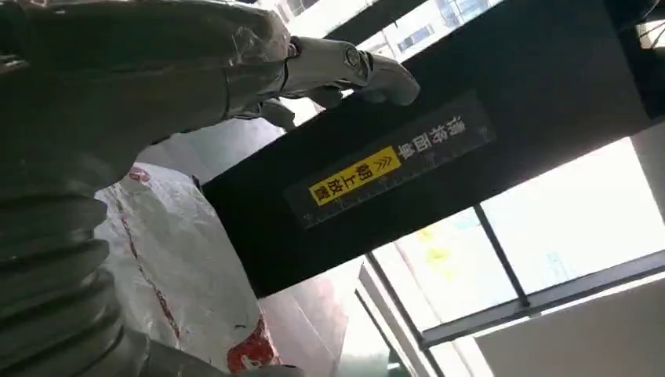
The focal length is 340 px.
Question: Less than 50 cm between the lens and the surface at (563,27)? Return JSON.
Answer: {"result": true}

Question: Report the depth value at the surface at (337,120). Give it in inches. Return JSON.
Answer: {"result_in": 12.3}

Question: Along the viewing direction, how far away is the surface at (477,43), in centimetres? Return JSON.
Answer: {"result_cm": 27.4}

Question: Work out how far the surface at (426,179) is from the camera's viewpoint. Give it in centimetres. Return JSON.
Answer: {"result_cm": 30.9}

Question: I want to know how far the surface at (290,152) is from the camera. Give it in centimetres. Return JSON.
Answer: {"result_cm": 33.0}

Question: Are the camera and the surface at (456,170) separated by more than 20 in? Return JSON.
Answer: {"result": false}

